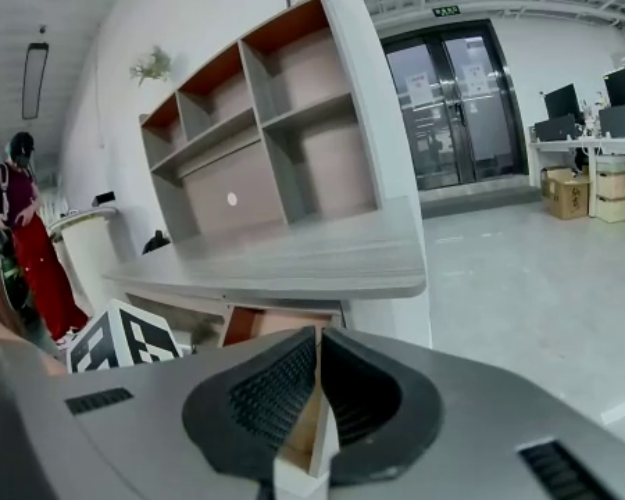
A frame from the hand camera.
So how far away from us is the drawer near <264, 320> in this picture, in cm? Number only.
37.6
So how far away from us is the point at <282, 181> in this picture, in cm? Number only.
56.5
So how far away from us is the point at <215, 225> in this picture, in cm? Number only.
86.9
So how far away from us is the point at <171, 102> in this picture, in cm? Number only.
58.6
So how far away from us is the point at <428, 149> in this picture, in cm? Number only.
235.8
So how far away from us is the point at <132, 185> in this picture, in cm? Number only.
107.3
